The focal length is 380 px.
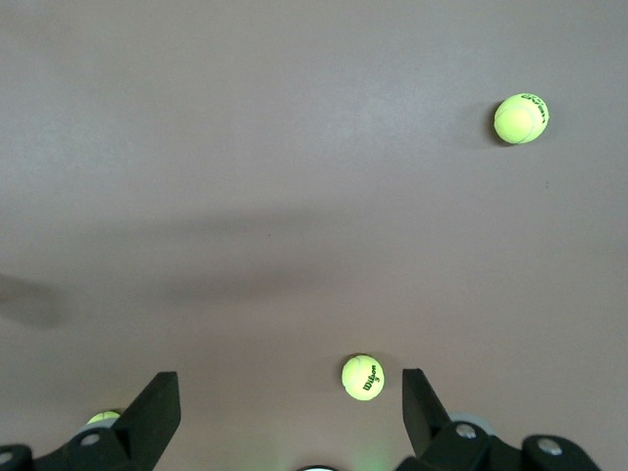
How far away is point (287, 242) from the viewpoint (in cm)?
60.8

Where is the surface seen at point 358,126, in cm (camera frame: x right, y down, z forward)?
(6.3, -16.5, 56.6)

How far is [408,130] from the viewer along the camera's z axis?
56.4cm

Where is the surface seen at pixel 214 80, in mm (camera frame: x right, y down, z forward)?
(-151, -231, 559)

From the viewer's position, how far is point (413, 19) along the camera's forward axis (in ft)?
1.74

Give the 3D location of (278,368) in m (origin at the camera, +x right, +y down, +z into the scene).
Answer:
(-0.066, 0.228, 0.657)

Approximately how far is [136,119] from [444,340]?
1.982 feet

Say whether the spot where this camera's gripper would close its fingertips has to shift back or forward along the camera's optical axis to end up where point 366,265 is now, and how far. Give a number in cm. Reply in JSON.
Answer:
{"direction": "forward", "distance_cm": 44.7}

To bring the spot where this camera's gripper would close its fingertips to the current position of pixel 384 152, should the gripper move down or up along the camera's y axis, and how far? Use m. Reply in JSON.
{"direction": "up", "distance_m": 0.187}

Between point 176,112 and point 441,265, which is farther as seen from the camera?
point 441,265

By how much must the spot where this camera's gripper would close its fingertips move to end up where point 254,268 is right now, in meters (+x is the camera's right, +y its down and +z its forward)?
(-0.090, -0.009, 0.455)

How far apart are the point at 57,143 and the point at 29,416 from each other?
0.51 metres

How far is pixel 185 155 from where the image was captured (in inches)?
22.99

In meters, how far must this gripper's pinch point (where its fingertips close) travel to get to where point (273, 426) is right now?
0.59

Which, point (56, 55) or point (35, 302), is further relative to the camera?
point (35, 302)

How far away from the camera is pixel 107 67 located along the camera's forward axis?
1.836ft

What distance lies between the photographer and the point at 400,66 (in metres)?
0.55

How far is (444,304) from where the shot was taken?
2.037ft

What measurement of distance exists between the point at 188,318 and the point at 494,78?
23.90 inches

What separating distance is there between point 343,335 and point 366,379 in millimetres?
81

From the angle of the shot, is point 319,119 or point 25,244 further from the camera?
point 25,244

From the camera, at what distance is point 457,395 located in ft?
2.15

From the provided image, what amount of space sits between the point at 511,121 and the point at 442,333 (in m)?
0.34

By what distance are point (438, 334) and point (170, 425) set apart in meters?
0.56

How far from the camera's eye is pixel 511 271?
605 mm
